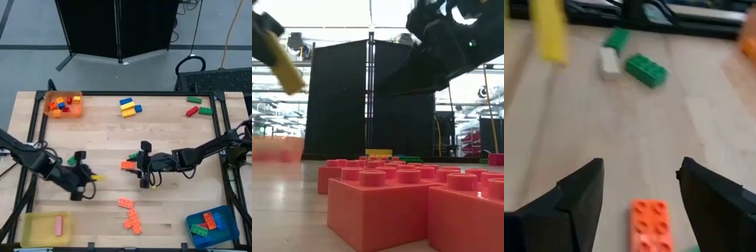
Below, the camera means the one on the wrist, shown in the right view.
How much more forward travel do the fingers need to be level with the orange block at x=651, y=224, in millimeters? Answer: 46 millimeters
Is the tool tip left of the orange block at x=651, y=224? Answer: yep
